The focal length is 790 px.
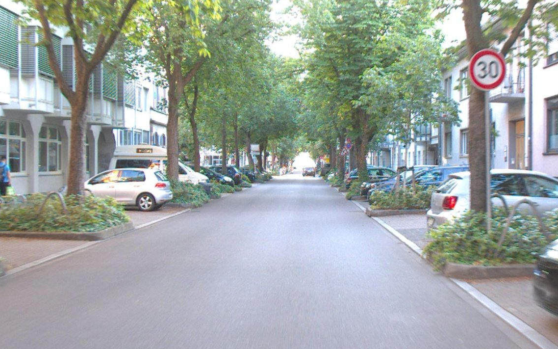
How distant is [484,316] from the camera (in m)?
8.26

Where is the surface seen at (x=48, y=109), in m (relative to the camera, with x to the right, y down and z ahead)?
(-8.83, -2.38, 30.91)

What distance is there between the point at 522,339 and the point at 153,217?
1960cm

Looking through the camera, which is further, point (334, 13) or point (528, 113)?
point (334, 13)

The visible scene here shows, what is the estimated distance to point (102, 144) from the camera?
47.0 meters

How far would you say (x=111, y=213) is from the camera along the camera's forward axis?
62.4 ft

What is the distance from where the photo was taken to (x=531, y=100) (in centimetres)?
3001

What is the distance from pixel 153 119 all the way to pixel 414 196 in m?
34.8

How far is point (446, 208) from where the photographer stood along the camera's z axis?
14678 millimetres

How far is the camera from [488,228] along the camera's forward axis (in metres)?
12.2

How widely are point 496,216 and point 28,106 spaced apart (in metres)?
21.5

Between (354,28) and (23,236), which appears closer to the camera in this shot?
(23,236)

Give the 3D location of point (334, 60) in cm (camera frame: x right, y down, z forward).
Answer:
(272, -531, 3852)

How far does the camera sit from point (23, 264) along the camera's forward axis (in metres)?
13.3

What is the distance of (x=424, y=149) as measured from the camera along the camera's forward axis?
59436mm

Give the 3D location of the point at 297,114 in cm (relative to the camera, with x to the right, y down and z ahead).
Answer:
(185, -576, 7911)

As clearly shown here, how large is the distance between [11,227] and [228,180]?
1265 inches

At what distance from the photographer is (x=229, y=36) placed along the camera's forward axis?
31.6 metres

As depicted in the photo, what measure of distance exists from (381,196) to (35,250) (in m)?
13.2

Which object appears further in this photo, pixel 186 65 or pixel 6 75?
pixel 186 65

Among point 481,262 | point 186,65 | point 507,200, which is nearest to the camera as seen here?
point 481,262

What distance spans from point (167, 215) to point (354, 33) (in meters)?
15.2

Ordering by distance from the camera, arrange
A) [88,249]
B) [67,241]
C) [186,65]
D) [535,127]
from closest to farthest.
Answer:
[88,249]
[67,241]
[535,127]
[186,65]
